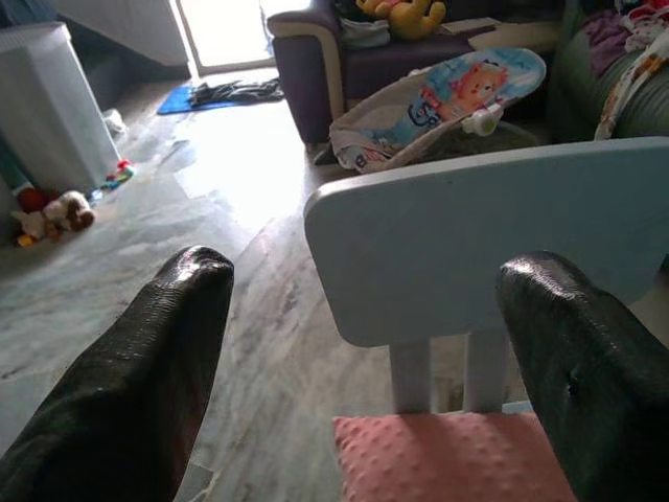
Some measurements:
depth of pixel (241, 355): 42.2 in
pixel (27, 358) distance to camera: 44.6 in
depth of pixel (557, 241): 16.9 in
